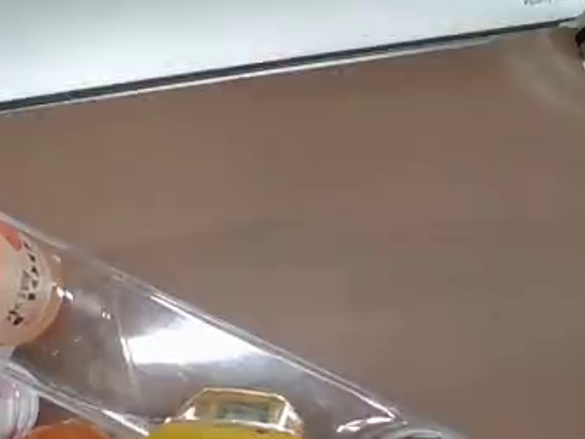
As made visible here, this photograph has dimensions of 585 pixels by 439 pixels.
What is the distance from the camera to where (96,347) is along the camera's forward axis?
1.224 feet

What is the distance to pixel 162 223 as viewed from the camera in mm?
582

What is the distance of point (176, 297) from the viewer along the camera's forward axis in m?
0.568

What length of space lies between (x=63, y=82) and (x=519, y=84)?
409mm

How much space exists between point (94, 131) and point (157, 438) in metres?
0.456

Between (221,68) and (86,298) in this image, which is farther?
(221,68)

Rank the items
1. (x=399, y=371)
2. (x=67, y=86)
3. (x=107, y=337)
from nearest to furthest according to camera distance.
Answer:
1. (x=107, y=337)
2. (x=399, y=371)
3. (x=67, y=86)

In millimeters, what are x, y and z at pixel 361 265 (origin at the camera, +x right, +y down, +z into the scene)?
(58, 41, 588)

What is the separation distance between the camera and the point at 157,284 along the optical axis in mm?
569

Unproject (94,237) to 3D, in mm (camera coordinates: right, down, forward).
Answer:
(-171, 16, 574)

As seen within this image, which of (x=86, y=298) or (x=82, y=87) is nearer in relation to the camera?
(x=86, y=298)

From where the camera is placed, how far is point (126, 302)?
0.380 meters

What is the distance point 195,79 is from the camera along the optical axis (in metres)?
0.621

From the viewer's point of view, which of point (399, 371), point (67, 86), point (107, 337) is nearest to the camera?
point (107, 337)

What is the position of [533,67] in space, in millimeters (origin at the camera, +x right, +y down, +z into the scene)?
(217, -136, 643)

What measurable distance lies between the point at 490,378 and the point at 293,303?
0.180 metres

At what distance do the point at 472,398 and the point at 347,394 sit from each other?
0.764 feet

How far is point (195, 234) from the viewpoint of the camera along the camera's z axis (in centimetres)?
58.2

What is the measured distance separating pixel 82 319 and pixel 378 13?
1.360 ft

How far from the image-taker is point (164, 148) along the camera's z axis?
23.51 inches

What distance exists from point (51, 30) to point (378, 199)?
330 millimetres

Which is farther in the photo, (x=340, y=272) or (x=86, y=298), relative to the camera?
(x=340, y=272)

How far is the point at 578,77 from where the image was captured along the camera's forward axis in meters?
0.644
